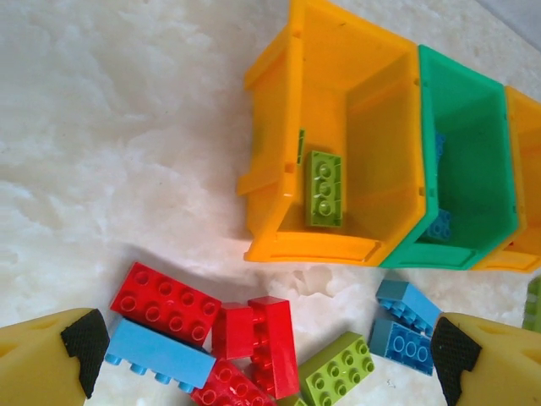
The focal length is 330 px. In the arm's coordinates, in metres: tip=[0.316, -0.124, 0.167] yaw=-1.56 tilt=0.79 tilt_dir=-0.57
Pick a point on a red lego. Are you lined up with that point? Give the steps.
Red lego: pixel (150, 299)
Spot straight below the gripper: (164, 292)
Offset right in the picture ≈ -0.008 m
Offset up in the picture ≈ -0.004 m
Picture right, in the arm's axes = (cos(yaw), sin(yaw)) = (cos(-1.56), sin(-1.56)) = (0.011, -1.000)
Picture up, in the arm's axes = (-sin(yaw), cos(yaw)) = (1.000, 0.011)
Move = offset right · picture right + offset up · picture up = -0.008 · (0.011, -1.000) + (-0.004) · (1.000, 0.011) = (-0.004, 0.008) m
Target = tip + move = (0.316, -0.124) + (-0.004, 0.008) = (0.312, -0.116) m
Length of the move = √((-0.004)² + 0.008²) = 0.009 m
Lined up (within 0.02 m)? 0.009 < 0.02, so yes
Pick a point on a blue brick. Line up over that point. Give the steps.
Blue brick: pixel (393, 342)
Spot straight below the gripper: (164, 292)
Offset right in the picture ≈ 0.197 m
Offset up in the picture ≈ -0.048 m
Picture right, in the arm's axes = (cos(yaw), sin(yaw)) = (cos(-1.56), sin(-1.56)) = (0.011, -1.000)
Picture up, in the arm's axes = (-sin(yaw), cos(yaw)) = (1.000, 0.011)
Move = offset right · picture right + offset up · picture up = 0.197 · (0.011, -1.000) + (-0.048) · (1.000, 0.011) = (-0.046, -0.198) m
Target = tip + move = (0.316, -0.124) + (-0.046, -0.198) = (0.270, -0.322) m
Length of the move = √((-0.046)² + (-0.198)²) = 0.203 m
Already lined up (within 0.02 m)? 0.203 ≥ 0.02, so no
